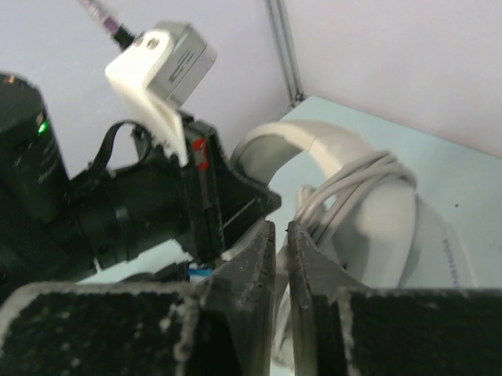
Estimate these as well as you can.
The lateral shift required before the jaws line up with the headband at x=386, y=227 is five centimetres to the right.
